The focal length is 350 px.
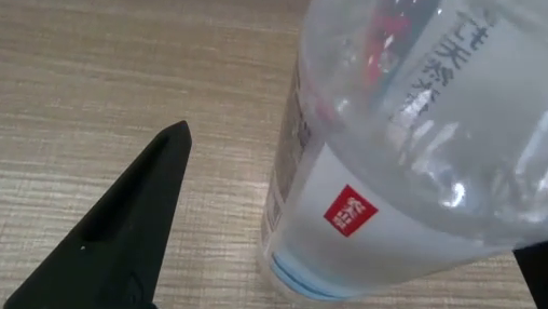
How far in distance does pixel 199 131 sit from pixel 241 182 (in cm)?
4.2

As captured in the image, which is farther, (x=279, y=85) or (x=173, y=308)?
(x=279, y=85)

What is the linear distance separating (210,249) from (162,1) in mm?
187

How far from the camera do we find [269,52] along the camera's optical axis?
0.832 ft

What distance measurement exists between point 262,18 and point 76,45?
0.424ft

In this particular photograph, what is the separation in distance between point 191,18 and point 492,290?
0.265 meters

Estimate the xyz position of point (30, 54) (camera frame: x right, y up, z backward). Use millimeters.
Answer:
(-153, 63, -230)

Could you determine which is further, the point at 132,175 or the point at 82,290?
the point at 132,175

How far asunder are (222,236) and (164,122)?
3.11 inches

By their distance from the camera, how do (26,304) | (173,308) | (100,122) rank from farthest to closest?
(100,122)
(173,308)
(26,304)

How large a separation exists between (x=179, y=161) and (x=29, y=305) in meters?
0.053

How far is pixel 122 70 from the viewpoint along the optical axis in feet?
0.762

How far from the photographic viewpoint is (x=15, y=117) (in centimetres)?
21.0

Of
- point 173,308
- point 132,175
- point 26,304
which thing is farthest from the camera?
point 173,308

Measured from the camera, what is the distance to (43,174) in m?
0.196

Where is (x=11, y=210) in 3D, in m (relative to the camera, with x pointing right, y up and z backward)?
(-0.133, -0.028, -0.186)

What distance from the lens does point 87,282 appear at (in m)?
0.069

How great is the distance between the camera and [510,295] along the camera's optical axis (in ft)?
0.626

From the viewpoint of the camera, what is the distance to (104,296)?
0.225ft

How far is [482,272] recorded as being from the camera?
19.5 centimetres

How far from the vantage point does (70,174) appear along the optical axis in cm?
19.8

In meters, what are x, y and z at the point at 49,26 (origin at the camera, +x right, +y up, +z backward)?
(-0.149, 0.086, -0.242)
